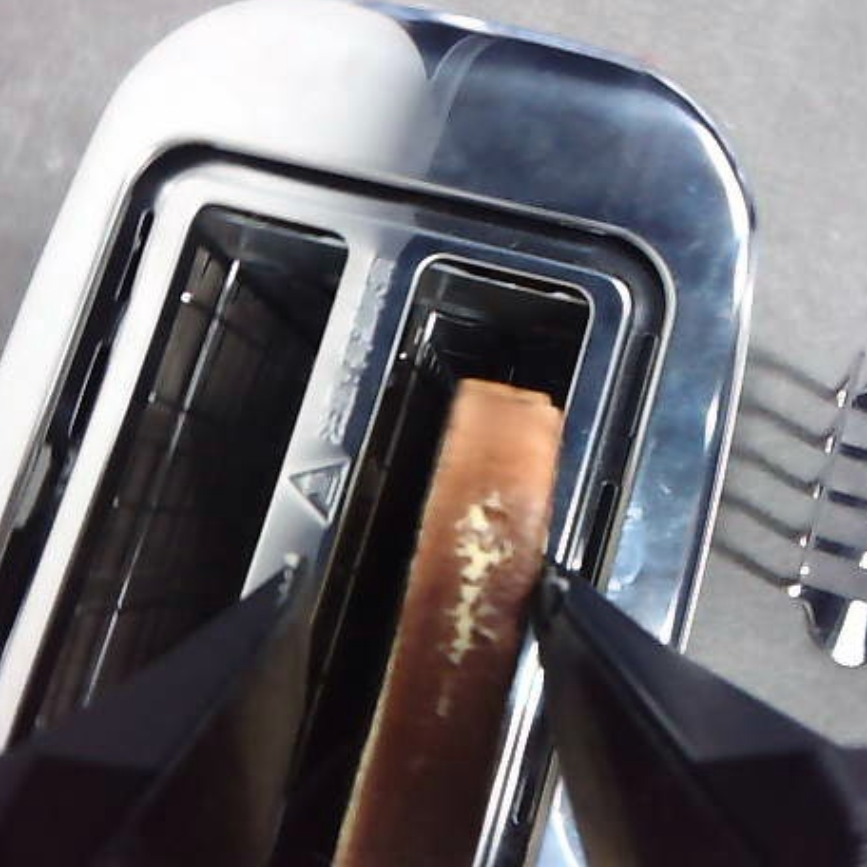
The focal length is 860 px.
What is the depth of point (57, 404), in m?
0.19
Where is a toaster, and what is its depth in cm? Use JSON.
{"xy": [354, 88], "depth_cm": 19.2}
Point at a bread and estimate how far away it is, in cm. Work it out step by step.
Pixel: (466, 584)
Endpoints: (400, 620), (518, 650)
Apparent size = sqrt((518 - 400)^2 + (650 - 620)^2) = 122 px
True size ≈ 1.7 cm
Distance from the camera = focal length * true size / apparent size = 860 * 1.7 / 122 = 12.0 cm
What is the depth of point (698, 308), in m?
0.17
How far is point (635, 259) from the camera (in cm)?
17.8
